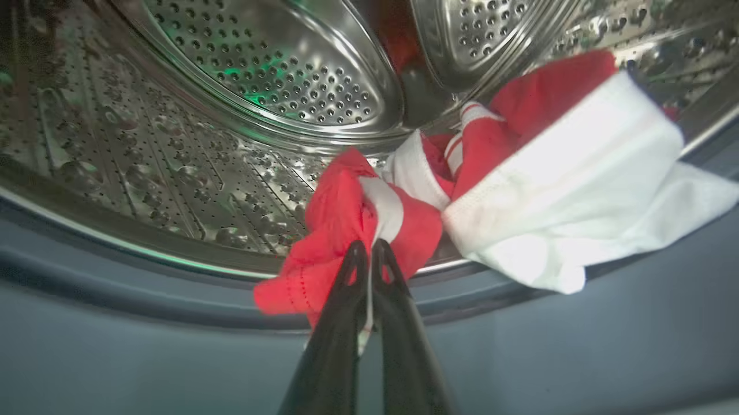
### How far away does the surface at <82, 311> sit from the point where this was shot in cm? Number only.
12.3

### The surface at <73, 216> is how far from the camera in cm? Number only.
14.6

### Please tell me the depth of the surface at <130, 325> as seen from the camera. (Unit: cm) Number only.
13.3

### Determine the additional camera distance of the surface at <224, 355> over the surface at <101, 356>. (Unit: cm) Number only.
2.6

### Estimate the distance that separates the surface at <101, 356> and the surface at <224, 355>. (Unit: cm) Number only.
5.2

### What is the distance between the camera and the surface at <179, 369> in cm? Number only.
13.3

